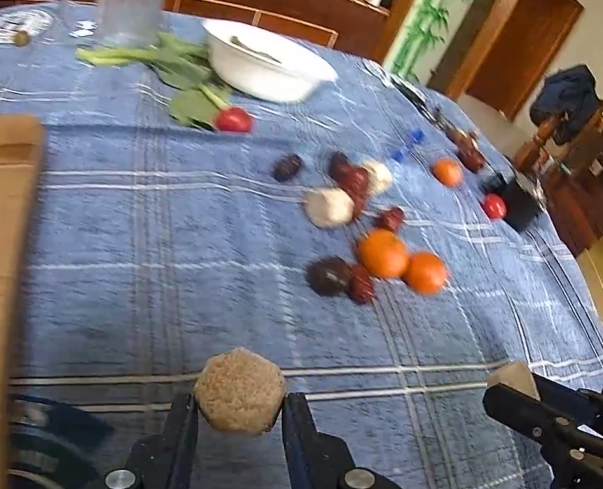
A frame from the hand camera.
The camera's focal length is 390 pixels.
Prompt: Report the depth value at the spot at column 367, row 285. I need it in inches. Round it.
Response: About 10 inches from the camera.

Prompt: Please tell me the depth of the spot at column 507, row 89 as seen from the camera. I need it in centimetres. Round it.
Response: 418 centimetres from the camera.

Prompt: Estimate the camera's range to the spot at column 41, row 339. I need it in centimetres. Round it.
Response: 16 centimetres, roughly.

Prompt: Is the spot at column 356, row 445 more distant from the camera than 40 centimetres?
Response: No

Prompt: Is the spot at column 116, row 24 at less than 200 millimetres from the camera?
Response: No

